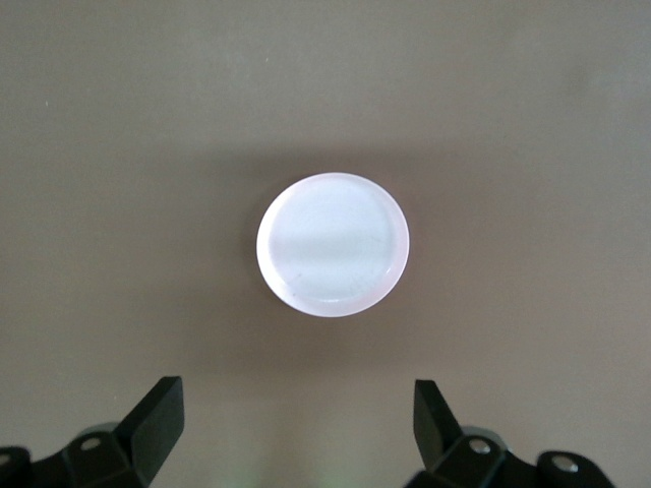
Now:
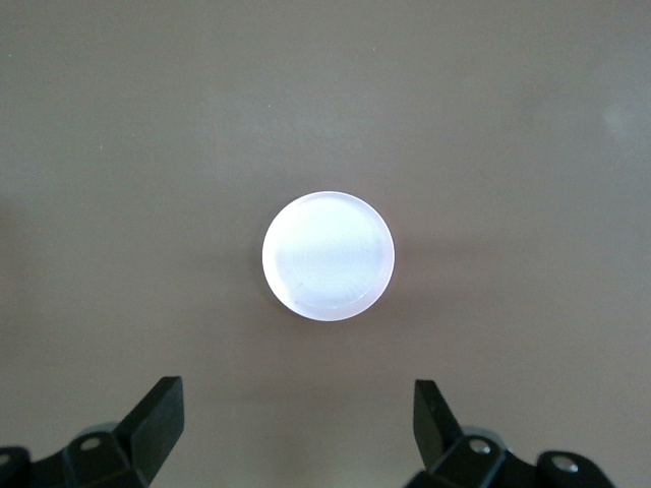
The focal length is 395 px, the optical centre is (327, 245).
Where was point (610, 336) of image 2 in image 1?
[622, 331]
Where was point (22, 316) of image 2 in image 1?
out of view
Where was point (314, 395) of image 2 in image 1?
[310, 388]
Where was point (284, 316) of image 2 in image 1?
[279, 309]
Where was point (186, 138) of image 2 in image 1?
[160, 97]
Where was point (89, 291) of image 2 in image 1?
[47, 278]
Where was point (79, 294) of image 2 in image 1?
[36, 282]
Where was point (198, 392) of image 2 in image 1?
[183, 386]
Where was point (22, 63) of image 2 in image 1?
out of view
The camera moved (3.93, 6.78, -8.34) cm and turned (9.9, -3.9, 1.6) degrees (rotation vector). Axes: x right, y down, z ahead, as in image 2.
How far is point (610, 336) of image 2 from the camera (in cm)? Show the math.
Same point in image 1: (622, 331)
Lens distortion: small
Without the rotation = (622, 331) rotated by (-9.9, 3.9, -1.6) degrees = (688, 404)
Parallax in x = 688 - 610 = 78 px
Pixels from centre = 688 - 327 = 361 px
Depth = (focal length * move right - pixels from centre * move ahead) / parallax = (395 * 3.93 - 361 * (-8.34)) / 78 = (1552.35 - (-3010.74)) / 78 = 4563.09 / 78 = 58.5 cm
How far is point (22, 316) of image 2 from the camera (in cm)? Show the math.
Same point in image 1: out of view, so can't triangulate
Estimated depth: about 57.8 cm
